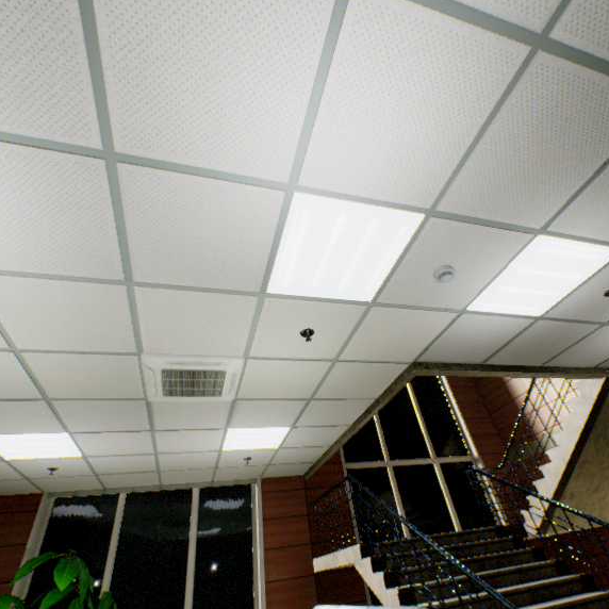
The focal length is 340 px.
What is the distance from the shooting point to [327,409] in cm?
491

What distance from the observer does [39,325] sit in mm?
2770

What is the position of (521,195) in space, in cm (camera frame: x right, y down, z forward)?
(150, -76, 236)

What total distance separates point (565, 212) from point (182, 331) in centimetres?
323

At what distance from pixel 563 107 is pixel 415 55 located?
0.97m

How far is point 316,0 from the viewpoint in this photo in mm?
1428

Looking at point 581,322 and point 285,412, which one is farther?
point 285,412

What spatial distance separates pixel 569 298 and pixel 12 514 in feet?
29.7

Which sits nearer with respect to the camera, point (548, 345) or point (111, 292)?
point (111, 292)

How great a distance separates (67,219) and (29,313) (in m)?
1.08

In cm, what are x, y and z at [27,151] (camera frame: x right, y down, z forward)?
(-142, -78, 174)

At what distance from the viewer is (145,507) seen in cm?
674

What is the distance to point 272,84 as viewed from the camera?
1.65m

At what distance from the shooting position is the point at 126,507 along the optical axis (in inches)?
262

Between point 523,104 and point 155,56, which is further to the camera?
point 523,104

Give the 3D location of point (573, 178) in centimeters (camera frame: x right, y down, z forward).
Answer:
(182, -85, 230)

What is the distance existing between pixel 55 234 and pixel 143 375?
72.1 inches

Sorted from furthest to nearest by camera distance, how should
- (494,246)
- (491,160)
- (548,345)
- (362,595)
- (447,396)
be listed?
(447,396)
(362,595)
(548,345)
(494,246)
(491,160)

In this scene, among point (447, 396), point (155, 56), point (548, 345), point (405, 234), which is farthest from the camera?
point (447, 396)

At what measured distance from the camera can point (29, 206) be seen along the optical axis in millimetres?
1972

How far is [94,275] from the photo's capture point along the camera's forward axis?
2.43m

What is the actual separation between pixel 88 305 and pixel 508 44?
3.12 metres

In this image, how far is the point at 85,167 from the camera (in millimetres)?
1843
